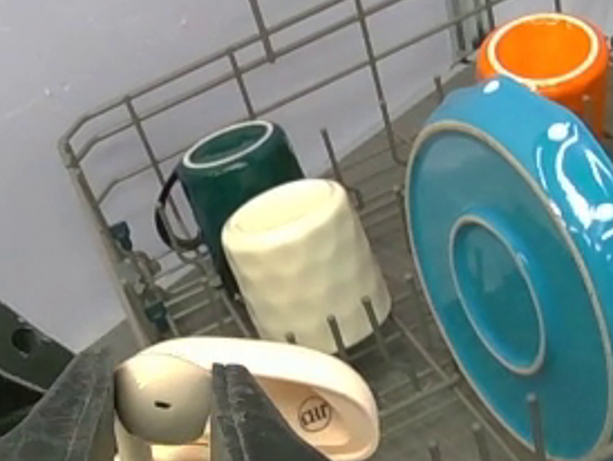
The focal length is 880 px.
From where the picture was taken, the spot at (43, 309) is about 72.4 centimeters away.
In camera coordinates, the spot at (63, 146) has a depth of 61.8 centimeters.
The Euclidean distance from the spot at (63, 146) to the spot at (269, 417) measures 53.9 centimeters.
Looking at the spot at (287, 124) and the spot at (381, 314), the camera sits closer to the spot at (381, 314).
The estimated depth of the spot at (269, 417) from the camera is 11.3 centimeters.
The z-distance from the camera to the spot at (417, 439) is 52.3 centimeters.
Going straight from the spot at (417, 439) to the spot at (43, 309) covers 35.5 centimeters.
